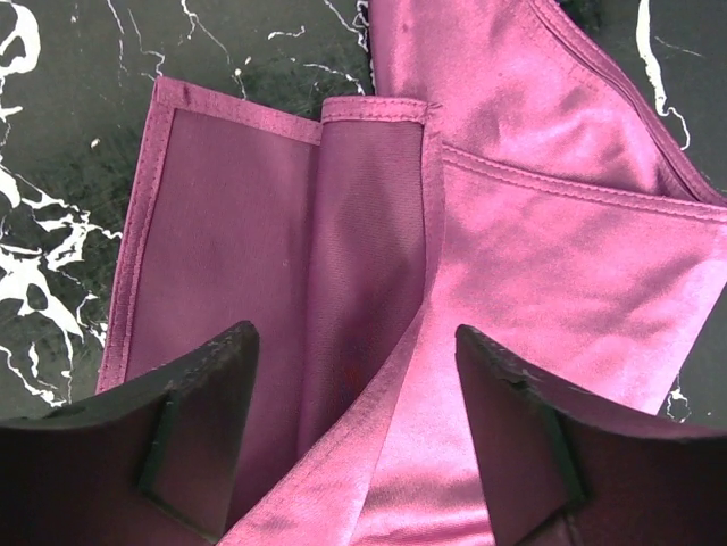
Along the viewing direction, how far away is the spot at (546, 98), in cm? Around 17.4 cm.
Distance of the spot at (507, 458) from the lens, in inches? About 4.0 in from the camera.
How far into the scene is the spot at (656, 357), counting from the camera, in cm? 18.3 cm or so.
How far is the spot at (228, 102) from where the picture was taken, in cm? Approximately 15.4 cm.
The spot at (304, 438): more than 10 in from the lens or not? no
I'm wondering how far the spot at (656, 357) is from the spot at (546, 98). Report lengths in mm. I get 116 mm.
